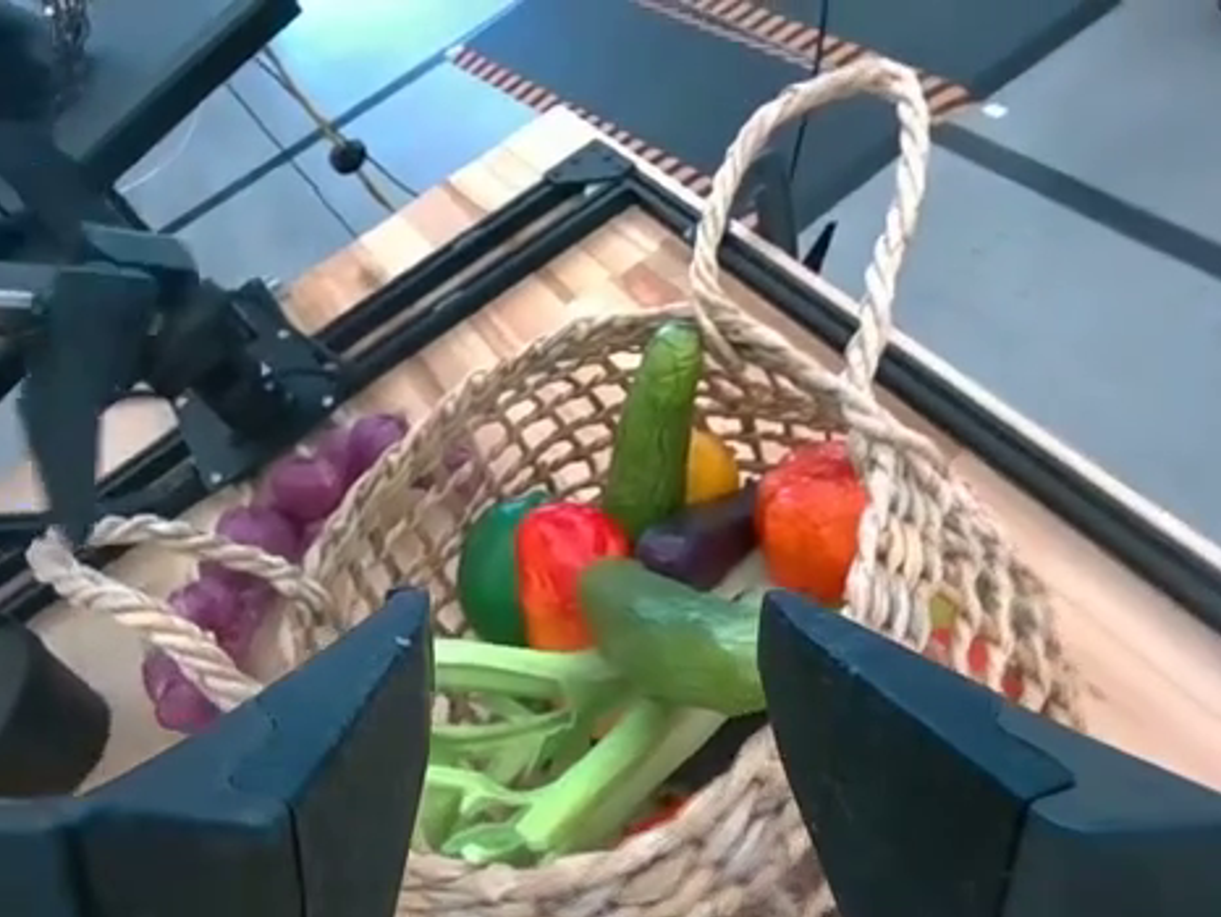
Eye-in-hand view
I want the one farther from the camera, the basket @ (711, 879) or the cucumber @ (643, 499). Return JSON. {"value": "cucumber"}
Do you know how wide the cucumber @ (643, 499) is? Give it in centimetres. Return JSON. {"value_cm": 3.5}
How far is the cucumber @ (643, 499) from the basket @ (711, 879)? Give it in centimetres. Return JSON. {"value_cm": 20.8}
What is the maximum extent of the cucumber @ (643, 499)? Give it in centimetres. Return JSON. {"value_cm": 10.6}
